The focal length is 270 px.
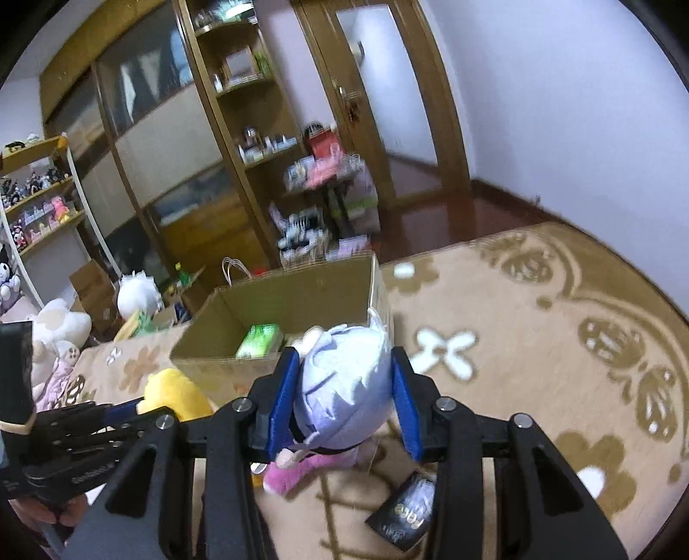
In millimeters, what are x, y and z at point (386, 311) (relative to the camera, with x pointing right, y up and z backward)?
(49, -29, -300)

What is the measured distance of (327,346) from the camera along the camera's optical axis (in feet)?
0.359

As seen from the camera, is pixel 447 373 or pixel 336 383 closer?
pixel 336 383

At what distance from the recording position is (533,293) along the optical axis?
0.288 m

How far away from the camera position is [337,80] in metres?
1.416

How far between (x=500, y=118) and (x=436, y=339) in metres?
1.639

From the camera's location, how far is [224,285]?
1.555 meters

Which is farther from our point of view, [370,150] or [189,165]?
[370,150]

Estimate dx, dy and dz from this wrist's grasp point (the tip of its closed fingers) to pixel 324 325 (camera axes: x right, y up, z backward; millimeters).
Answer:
(-28, -20, -245)

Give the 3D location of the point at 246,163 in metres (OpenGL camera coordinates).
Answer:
(-0.482, 0.607, -1.162)

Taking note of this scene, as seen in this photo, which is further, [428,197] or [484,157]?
[428,197]

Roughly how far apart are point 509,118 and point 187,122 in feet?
5.812

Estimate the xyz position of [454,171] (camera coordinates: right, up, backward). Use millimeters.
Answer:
(867, 892, -1809)

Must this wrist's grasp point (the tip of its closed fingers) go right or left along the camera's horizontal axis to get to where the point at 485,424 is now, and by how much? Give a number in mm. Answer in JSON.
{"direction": "right", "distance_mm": 44}

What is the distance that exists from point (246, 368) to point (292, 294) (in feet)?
0.463

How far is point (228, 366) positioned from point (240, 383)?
3.1cm

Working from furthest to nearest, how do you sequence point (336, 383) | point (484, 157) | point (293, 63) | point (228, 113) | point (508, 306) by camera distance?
point (484, 157) → point (293, 63) → point (228, 113) → point (508, 306) → point (336, 383)

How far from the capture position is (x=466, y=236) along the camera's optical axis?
1.386 metres

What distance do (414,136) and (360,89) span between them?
531 millimetres

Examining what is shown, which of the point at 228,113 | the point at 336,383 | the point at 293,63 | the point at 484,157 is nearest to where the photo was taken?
the point at 336,383

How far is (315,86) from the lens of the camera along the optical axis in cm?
142.1

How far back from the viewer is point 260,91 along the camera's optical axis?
3.776ft

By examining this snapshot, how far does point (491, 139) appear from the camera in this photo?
4.526 ft

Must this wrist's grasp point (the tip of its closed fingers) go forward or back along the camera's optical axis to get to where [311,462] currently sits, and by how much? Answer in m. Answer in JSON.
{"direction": "forward", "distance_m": 0.063}

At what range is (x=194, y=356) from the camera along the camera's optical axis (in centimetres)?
29.6

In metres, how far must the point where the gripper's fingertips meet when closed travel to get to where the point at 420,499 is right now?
0.139

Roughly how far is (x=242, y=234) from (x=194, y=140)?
23.74 inches
